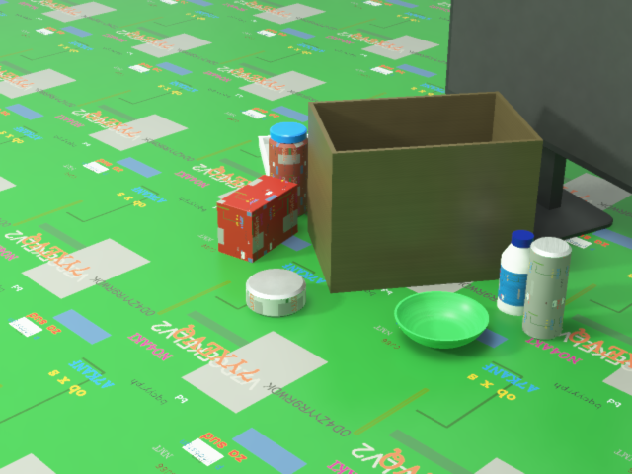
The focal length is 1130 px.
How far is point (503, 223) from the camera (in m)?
1.631
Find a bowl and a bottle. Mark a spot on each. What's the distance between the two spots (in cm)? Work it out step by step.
Bowl: pixel (441, 319), depth ≈ 156.6 cm
Bottle: pixel (514, 274), depth ≈ 155.6 cm
Difference in the image plane ≈ 11.8 cm
Depth difference = 156.6 − 155.6 = 1.0 cm
Distance = √(difference in the image plane² + depth difference²) = √(11.8² + 1.0²) = 11.8 cm
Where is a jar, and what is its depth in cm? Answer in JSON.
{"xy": [290, 158], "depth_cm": 179.4}
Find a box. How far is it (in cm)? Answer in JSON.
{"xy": [257, 217], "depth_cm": 169.2}
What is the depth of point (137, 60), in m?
2.553
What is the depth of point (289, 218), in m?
1.773
